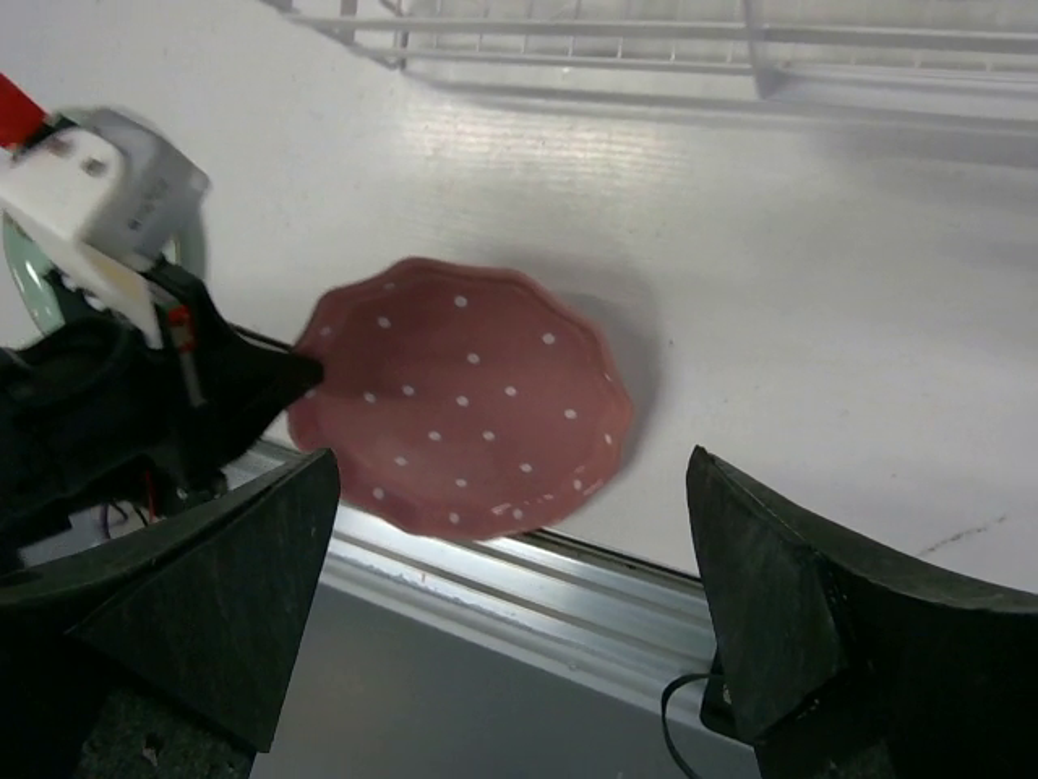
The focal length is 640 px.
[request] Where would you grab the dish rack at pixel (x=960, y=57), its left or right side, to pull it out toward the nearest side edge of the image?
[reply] Right
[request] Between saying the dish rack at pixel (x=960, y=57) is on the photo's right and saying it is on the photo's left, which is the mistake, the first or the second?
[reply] The second
